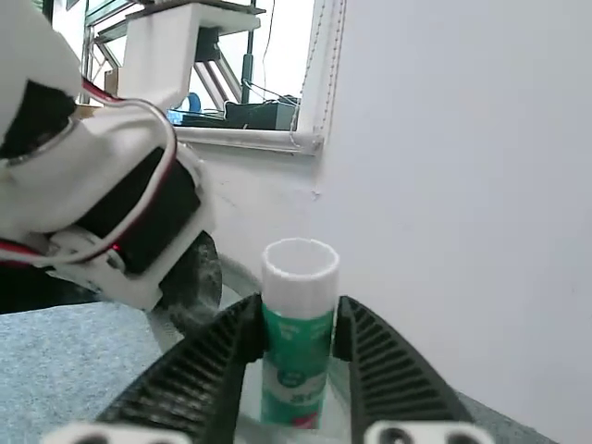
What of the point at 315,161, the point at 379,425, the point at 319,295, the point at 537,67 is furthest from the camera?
the point at 315,161

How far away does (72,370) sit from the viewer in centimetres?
37.7

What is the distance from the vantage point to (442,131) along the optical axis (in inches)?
18.01

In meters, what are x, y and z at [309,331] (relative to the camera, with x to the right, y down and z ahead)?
(0.001, 0.030, 0.116)

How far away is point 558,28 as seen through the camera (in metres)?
0.372

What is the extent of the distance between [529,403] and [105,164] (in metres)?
0.418

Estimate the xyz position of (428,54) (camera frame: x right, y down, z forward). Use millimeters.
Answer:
(138, -188, 466)

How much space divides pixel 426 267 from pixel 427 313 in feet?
0.169

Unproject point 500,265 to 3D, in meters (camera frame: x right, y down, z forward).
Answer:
(0.196, 0.043, 0.418)

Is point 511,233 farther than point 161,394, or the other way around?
point 511,233

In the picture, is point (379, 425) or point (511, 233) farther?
point (511, 233)

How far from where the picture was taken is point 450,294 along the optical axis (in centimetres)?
45.7

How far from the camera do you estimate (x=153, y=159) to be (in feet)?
0.421

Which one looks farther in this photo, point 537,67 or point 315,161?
point 315,161

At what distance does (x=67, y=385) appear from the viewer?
1.174 ft

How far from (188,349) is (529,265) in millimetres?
386

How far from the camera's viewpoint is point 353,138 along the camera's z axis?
55.1 centimetres

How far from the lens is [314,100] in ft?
1.970

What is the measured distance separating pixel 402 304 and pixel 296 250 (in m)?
0.409

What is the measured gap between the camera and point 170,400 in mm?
84

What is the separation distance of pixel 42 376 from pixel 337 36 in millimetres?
514

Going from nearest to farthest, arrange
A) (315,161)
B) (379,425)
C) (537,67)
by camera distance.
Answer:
(379,425) < (537,67) < (315,161)

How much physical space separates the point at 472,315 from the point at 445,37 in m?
0.299
